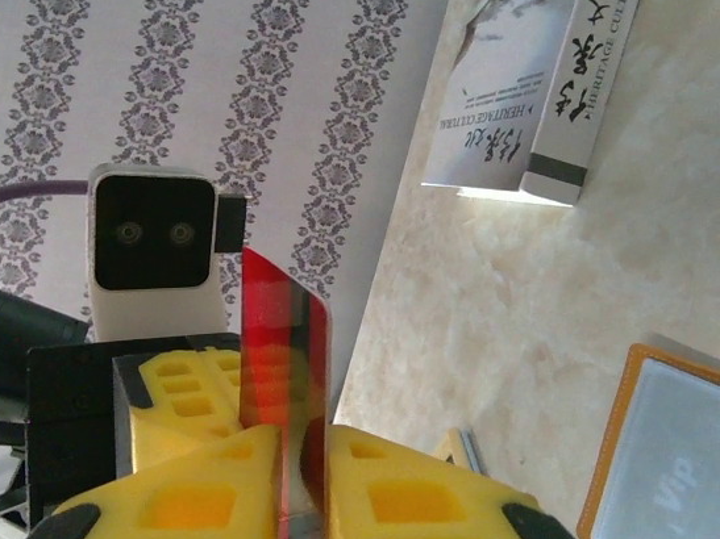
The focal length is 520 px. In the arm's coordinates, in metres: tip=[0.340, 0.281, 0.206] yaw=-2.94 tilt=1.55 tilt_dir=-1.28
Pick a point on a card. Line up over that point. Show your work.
Card: pixel (287, 355)
Where the gripper would land: right of the image
Offset right in the image ~ 0.019 m, ignoring height (the point only appears left of the landing spot because of the viewpoint)
Offset up in the image ~ 0.001 m
Image right, in the arm's axes = (cos(yaw), sin(yaw)) = (cos(-2.94), sin(-2.94)) = (-0.980, -0.200)
Image up, in the arm's axes = (-sin(yaw), cos(yaw)) = (0.200, -0.980)
Move = offset right * image right + offset up * image up = 0.019 * (-0.980, -0.200) + 0.001 * (0.200, -0.980) = (-0.018, -0.005) m
Target = tip + move = (0.340, 0.281) + (-0.018, -0.005) = (0.322, 0.276) m
Distance to move = sqrt((-0.018)**2 + (-0.005)**2) = 0.019 m
Already lined up (within 0.02 m)? 0.019 < 0.02, so yes
